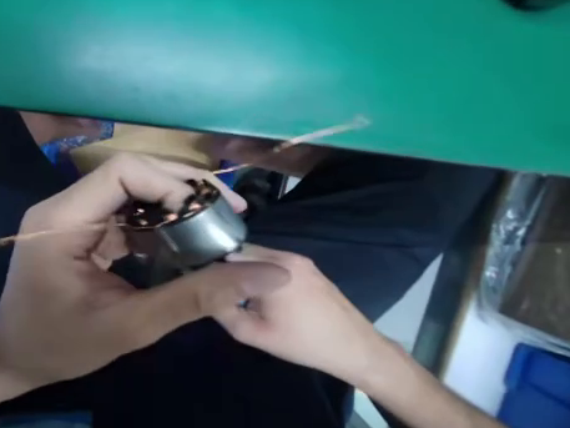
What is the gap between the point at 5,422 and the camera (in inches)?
9.22

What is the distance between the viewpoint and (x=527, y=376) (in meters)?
0.681

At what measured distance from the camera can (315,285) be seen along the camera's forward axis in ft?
1.033

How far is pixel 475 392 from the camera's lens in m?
0.679

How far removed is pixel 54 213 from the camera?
0.132m

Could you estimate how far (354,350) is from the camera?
304mm

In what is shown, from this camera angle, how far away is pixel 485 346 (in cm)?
67.1

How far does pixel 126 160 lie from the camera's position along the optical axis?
0.141m

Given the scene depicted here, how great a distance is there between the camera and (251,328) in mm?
294
